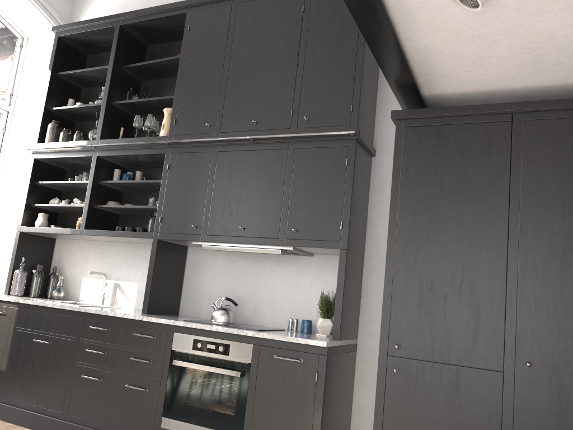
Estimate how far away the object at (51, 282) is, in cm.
470.0
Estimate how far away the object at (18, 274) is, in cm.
449.6
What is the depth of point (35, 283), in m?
4.527
